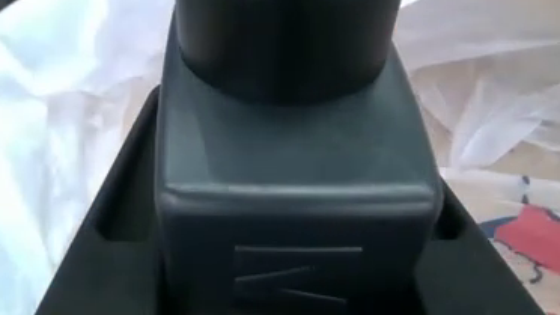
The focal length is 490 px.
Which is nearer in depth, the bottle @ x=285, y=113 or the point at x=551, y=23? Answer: It looks like the bottle @ x=285, y=113 is nearer.
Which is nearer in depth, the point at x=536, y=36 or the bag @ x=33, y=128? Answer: It looks like the bag @ x=33, y=128 is nearer.
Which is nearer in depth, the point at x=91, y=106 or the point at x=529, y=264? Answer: It looks like the point at x=91, y=106 is nearer.
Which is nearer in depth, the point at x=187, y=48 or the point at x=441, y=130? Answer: It looks like the point at x=187, y=48 is nearer.
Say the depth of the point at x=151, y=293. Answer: I'd estimate 0.07 m.
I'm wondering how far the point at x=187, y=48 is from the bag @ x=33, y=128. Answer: I'd say 0.08 m.
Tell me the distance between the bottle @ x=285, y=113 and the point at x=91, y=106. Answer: 0.10 m
